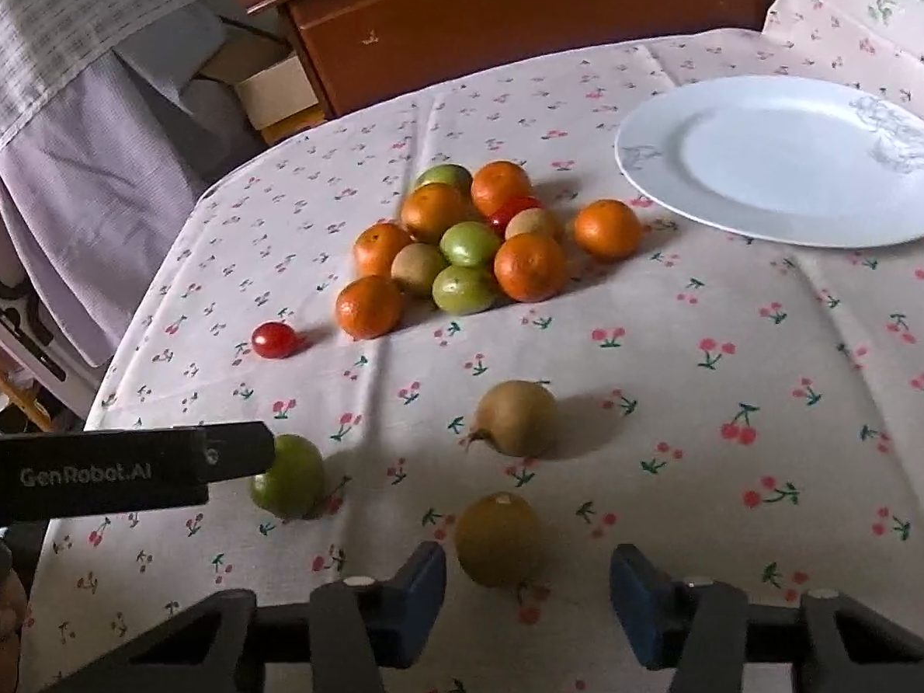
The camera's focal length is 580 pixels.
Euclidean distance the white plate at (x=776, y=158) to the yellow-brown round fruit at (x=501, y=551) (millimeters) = 264
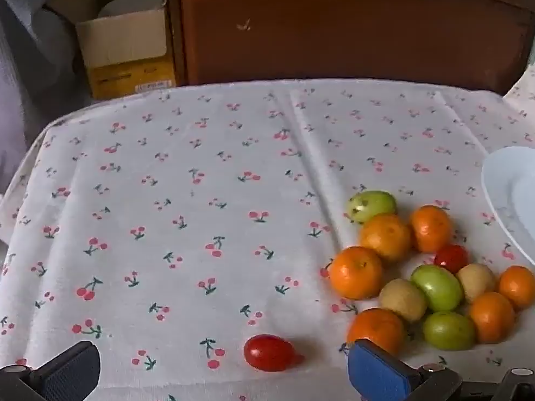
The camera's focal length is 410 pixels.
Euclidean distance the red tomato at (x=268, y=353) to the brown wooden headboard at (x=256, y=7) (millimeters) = 336
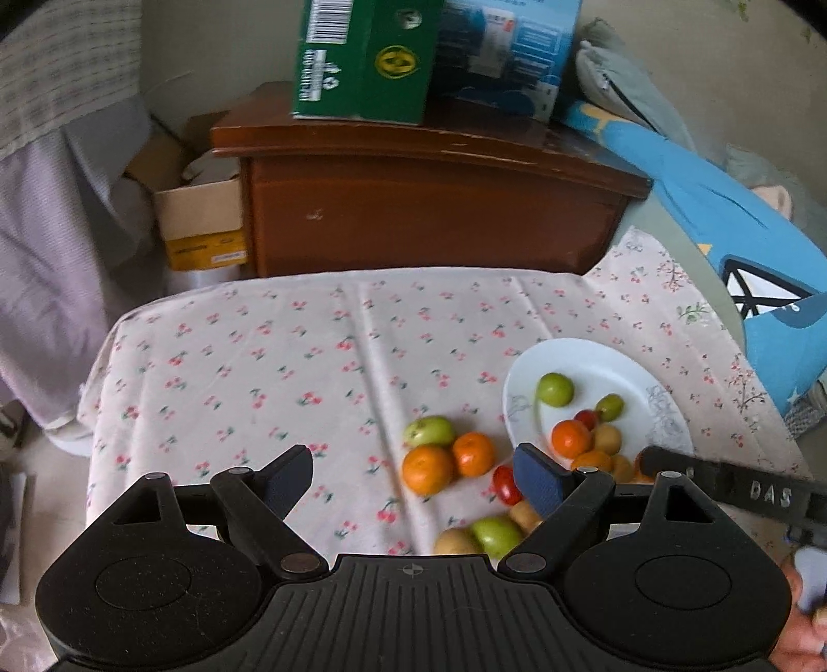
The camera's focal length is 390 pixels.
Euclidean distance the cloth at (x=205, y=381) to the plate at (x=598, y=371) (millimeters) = 367
